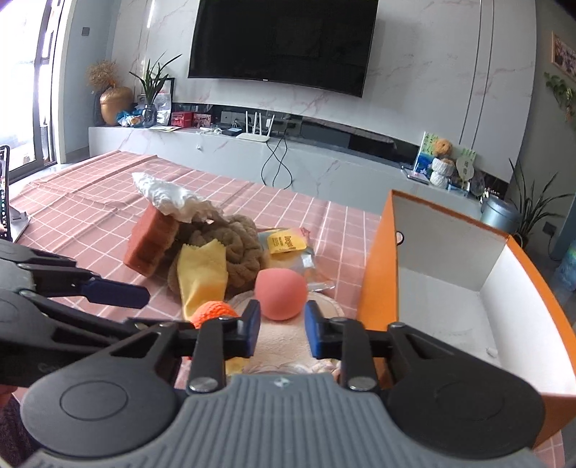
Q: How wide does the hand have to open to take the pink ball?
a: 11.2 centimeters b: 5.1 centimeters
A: b
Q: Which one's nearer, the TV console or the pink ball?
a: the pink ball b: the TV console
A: a
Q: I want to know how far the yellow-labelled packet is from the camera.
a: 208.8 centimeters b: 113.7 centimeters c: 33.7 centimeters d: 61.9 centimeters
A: c
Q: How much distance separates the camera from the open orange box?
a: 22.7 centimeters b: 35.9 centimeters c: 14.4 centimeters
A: b
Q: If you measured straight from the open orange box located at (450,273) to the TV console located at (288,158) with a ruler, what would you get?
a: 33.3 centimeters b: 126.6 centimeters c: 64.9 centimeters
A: b
